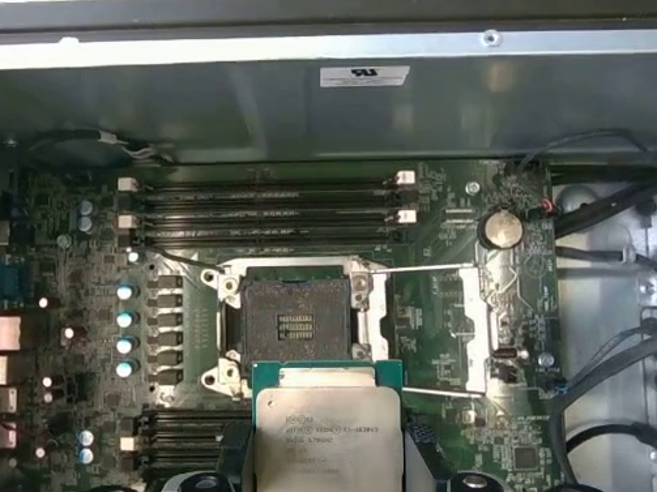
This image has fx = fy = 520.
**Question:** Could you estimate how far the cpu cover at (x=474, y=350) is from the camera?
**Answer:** 28.4 cm

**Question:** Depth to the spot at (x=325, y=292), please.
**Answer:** 28.0 cm

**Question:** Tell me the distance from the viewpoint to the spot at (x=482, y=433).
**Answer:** 28.1 cm

